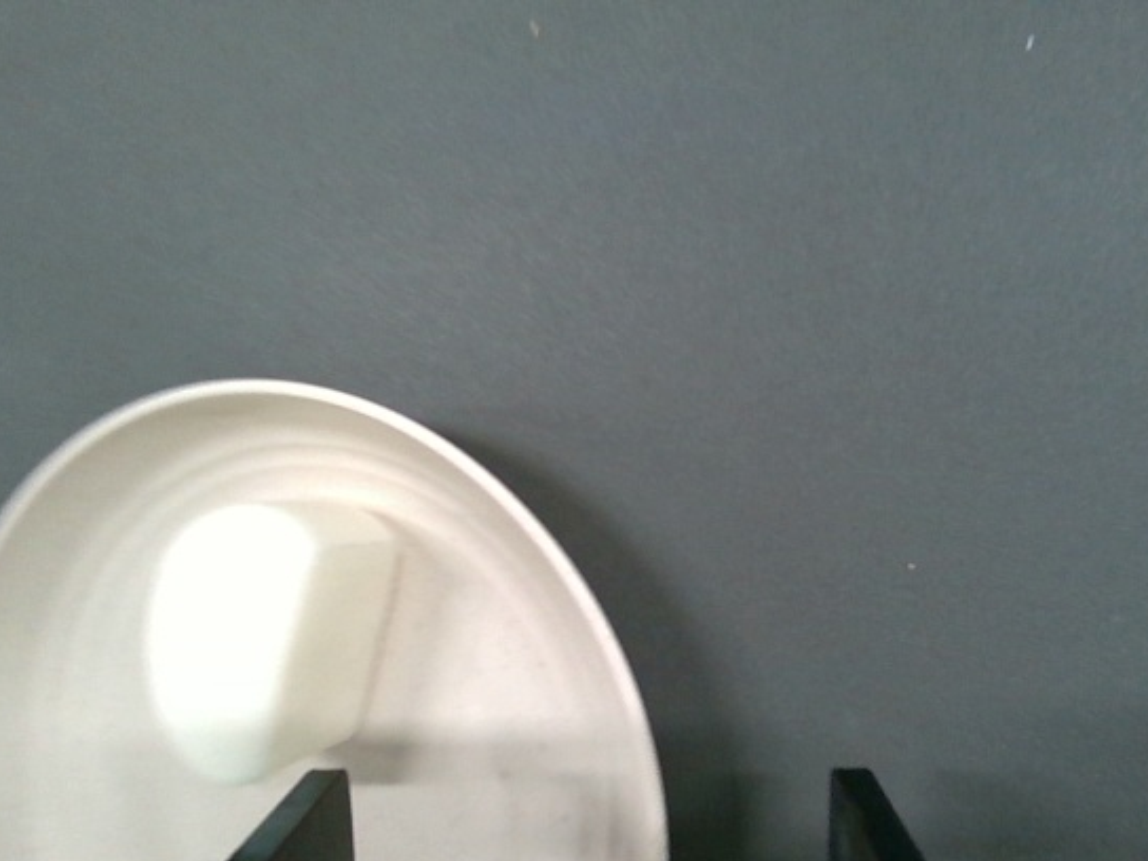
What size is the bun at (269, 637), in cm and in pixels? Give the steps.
Actual span ~ 5.8 cm
Endpoints: (262, 777), (277, 505)
Apparent span = sqrt((277 - 262)**2 + (777 - 505)**2) = 272 px
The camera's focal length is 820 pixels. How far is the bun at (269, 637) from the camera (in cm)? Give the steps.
Depth = focal length * actual span / apparent span = 820 * 5.8 / 272 = 17.5 cm
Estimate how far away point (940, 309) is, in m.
0.171
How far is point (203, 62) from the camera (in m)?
0.213
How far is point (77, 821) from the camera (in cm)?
21.3
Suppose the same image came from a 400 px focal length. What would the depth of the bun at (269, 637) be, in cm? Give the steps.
Depth = focal length * actual span / apparent span = 400 * 5.8 / 272 = 8.5 cm
